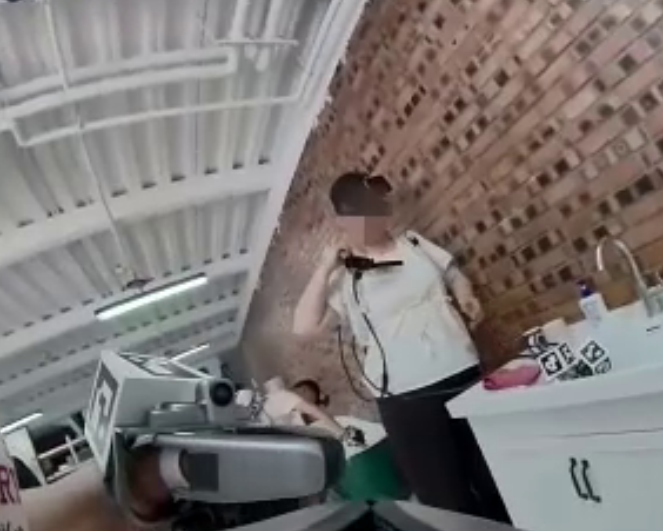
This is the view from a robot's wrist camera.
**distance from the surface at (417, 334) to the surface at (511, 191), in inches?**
28.5

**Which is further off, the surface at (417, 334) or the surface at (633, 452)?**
surface at (417, 334)

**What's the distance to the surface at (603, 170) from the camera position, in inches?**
39.3

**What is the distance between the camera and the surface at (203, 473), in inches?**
6.4

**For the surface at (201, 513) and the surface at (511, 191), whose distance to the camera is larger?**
surface at (511, 191)

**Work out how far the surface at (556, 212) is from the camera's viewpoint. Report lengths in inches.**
46.6

